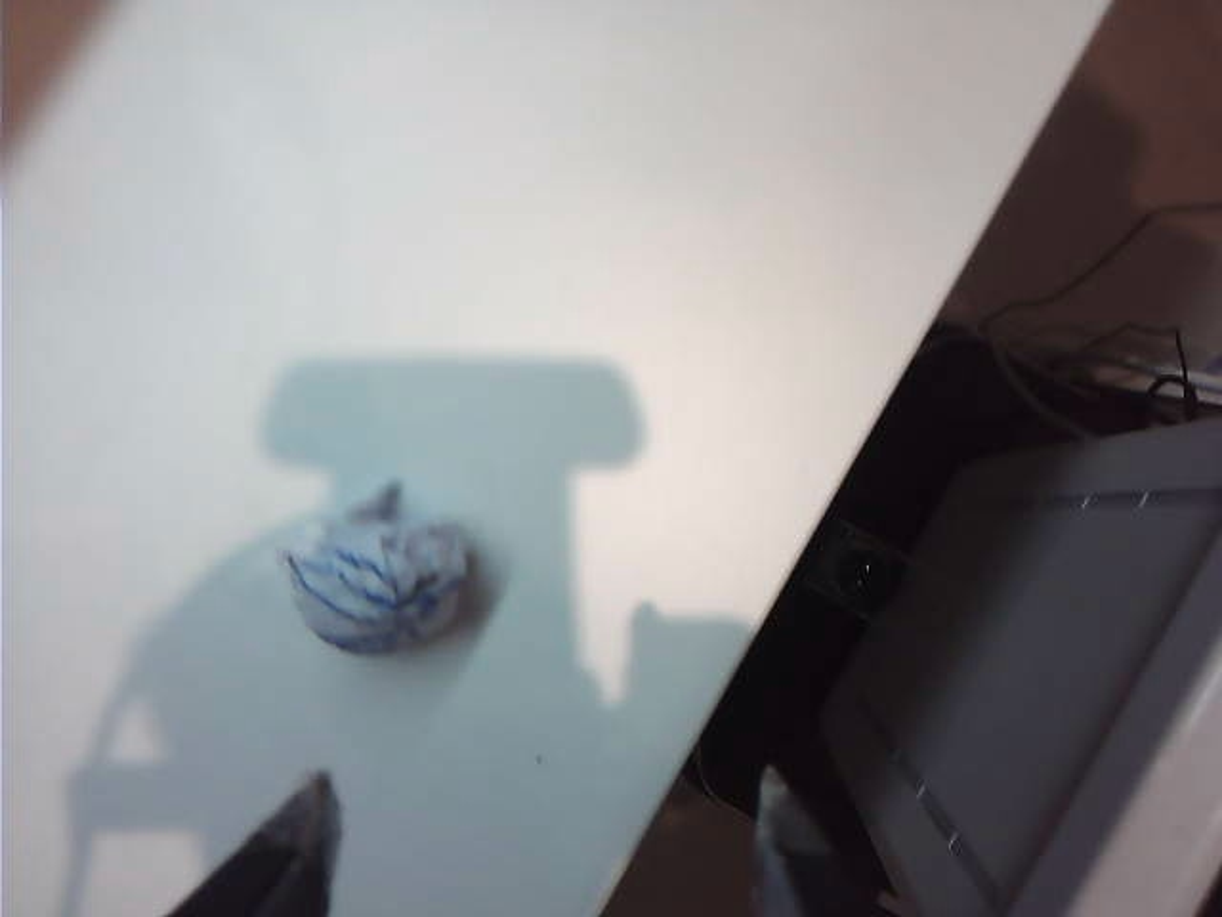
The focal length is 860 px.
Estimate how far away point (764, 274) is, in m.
0.216
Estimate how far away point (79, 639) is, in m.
0.211
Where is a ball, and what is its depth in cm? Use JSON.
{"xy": [380, 568], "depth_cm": 18.6}
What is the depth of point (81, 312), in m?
0.213
